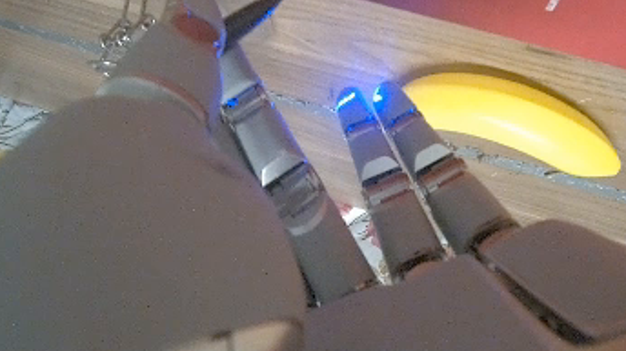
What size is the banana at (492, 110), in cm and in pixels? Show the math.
Physical span ≈ 14.0 cm
Opposite edges: (408, 82), (616, 153)
Apparent span = √((616 - 408)² + (153 - 82)²) = 220 px
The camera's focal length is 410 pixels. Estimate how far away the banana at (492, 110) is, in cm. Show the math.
Depth = focal length × physical span / apparent span = 410 × 14.0 / 220 = 26.1 cm
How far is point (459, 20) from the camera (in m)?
0.176
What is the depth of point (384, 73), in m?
0.290
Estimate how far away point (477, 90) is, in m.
0.248
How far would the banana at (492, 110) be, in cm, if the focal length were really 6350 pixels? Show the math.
Depth = focal length × physical span / apparent span = 6350 × 14.0 / 220 = 404.1 cm
